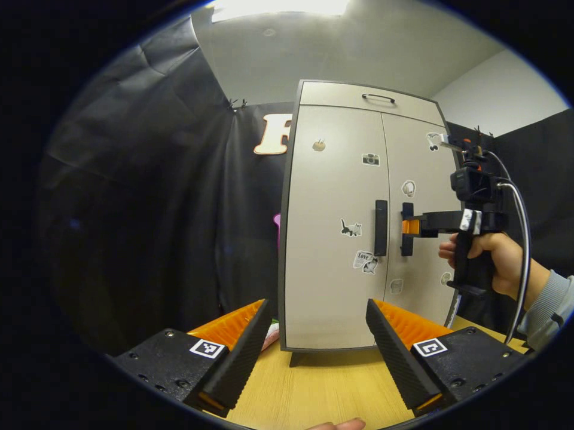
the dark handle @ (378, 97) distance from viewpoint: 480 mm.
the beige shoe cabinet @ (330, 239) camera distance: 434 mm.
3D distance between the beige shoe cabinet @ (330, 239) and the dark handle @ (378, 97): 561 mm.
viewer distance to the spot at (293, 286): 431 mm.
nearer item, the spot at (253, 187) vs the spot at (198, 151): The spot at (198, 151).
the spot at (302, 74) distance from lens: 1616 mm.
